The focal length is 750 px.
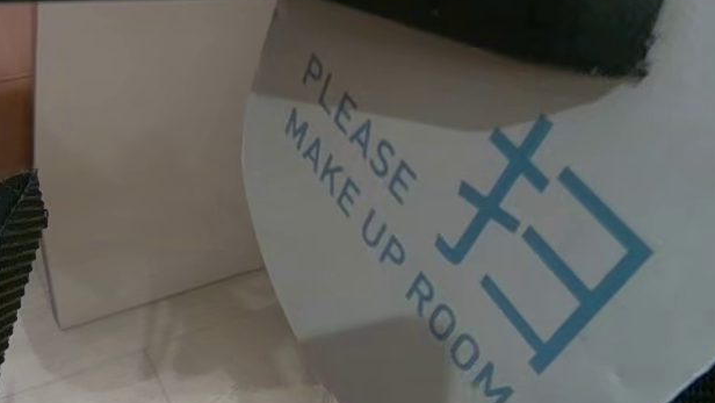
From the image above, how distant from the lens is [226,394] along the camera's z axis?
0.998 metres

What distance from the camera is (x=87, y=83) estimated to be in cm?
75.8

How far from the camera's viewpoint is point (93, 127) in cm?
80.2

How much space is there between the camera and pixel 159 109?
0.834 m

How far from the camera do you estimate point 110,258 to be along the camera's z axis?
965 mm

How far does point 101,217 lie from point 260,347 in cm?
30.4

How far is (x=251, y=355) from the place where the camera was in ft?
3.438

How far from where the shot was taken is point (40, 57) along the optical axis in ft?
2.319

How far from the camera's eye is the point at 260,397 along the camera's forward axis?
100.2cm

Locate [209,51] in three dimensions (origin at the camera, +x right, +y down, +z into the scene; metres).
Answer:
(-0.164, -0.163, 0.818)

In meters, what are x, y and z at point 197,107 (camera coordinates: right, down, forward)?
(-0.187, -0.109, 0.865)

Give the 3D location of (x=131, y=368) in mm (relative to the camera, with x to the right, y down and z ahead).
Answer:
(-316, 234, 1006)

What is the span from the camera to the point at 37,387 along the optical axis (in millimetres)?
965
